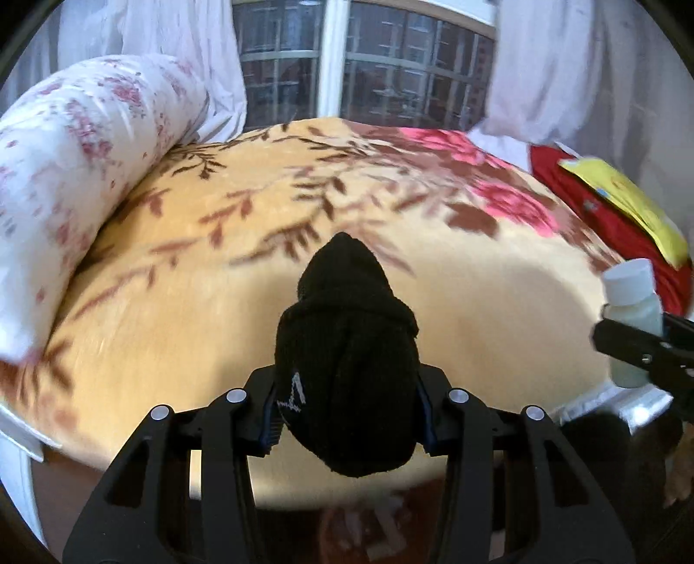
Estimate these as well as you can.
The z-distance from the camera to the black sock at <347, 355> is 68 millimetres.
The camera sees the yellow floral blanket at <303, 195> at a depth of 331 millimetres.
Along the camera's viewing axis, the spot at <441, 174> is 464 millimetres out.
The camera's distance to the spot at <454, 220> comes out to 349 millimetres.
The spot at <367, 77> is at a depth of 613 millimetres.
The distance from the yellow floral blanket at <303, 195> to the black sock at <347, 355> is 300 millimetres.
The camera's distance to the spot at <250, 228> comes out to 276 millimetres.
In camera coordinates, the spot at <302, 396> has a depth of 64 millimetres.
